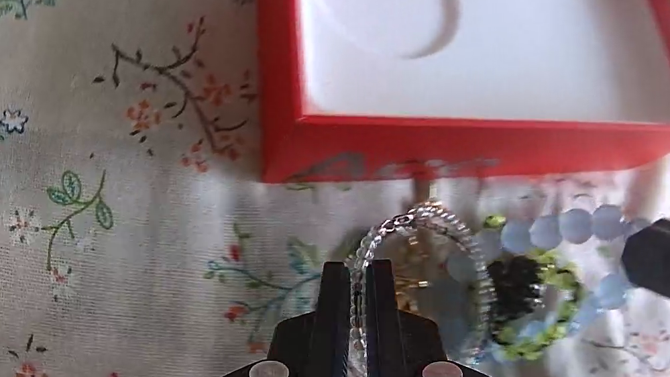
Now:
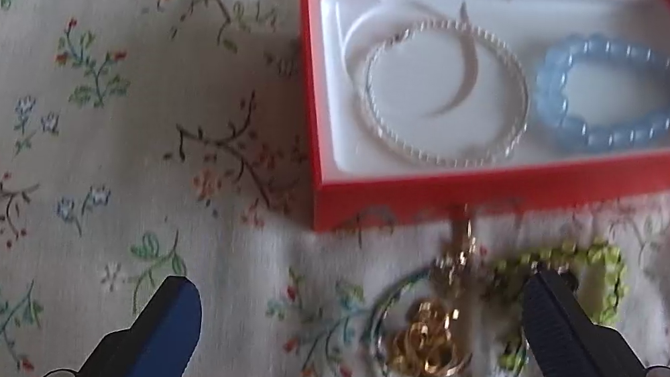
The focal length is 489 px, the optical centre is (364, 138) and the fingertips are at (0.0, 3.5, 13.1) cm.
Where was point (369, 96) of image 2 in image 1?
[345, 28]
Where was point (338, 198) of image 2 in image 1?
[308, 135]
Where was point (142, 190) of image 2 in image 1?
[65, 119]
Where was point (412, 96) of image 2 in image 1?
[388, 35]
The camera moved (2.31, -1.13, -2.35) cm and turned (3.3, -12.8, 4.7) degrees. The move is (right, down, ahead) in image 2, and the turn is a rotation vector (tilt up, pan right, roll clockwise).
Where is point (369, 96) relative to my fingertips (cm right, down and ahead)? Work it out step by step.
Match in image 1: (345, 28)
Lens distortion: small
With the camera's turn undone = (345, 28) rotated by (-3.3, 12.8, -4.7) degrees = (447, 53)
Disparity in x = 447 - 369 = 78 px
Pixels from centre = 447 - 364 = 83 px
Depth = (focal length · move right - pixels from centre · move ahead) / disparity = (489 · 2.31 - 83 · (-2.35)) / 78 = (1129.59 - (-195.05)) / 78 = 1324.64 / 78 = 17.0 cm
Right of the camera = (x - centre x) · depth / focal length = (369 - 364) · 17.0 / 489 = 0.2 cm
Down from the camera = (y - centre y) · depth / focal length = (96 - 138) · 17.0 / 489 = -1.5 cm
Offset = (right, down, depth) - fingertips = (0.2, -1.5, 17.0) - (0.0, 3.5, 13.1) = (0.2, -5.0, 3.9) cm
Between the fingers? no
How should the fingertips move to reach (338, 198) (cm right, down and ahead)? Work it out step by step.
Match in image 1: (308, 135)
Lens distortion: small
With the camera's turn undone = (308, 135) rotated by (-3.3, 12.8, -4.7) degrees = (419, 163)
Disparity in x = 419 - 338 = 81 px
Pixels from centre = 419 - 364 = 55 px
Depth = (focal length · move right - pixels from centre · move ahead) / disparity = (489 · 2.31 - 55 · (-2.35)) / 81 = (1129.59 - (-129.25)) / 81 = 1258.84 / 81 = 15.5 cm
Right of the camera = (x - centre x) · depth / focal length = (338 - 364) · 15.5 / 489 = -0.8 cm
Down from the camera = (y - centre y) · depth / focal length = (198 - 138) · 15.5 / 489 = 1.9 cm
Offset = (right, down, depth) - fingertips = (-0.8, 1.9, 15.5) - (0.0, 3.5, 13.1) = (-0.8, -1.6, 2.4) cm
Between the fingers? no
